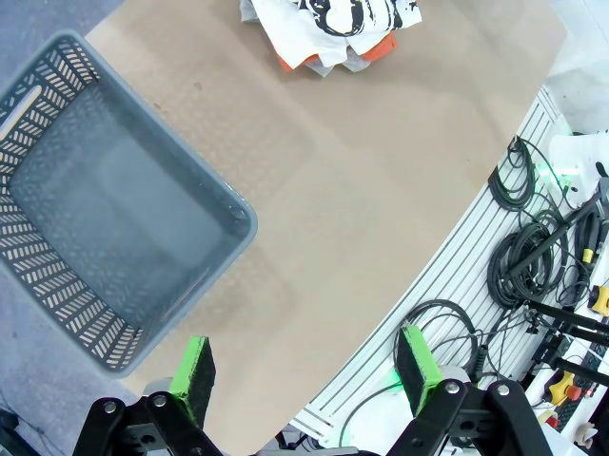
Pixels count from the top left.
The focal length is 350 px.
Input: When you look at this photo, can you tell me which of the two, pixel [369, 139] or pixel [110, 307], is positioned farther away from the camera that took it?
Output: pixel [369, 139]
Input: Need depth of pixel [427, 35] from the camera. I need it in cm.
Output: 48.2
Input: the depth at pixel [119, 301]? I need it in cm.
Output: 39.3
